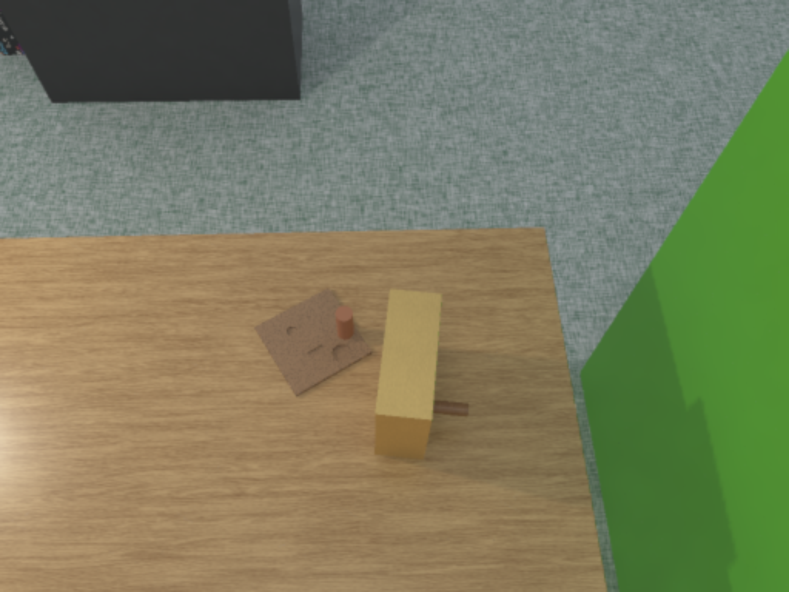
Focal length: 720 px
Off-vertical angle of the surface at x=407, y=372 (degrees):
90 deg
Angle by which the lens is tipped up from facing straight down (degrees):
29 deg
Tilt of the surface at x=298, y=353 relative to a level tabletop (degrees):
0 deg
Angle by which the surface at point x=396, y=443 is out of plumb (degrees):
0 deg
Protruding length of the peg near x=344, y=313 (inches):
2.7 inches
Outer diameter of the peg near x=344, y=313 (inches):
1.1 inches
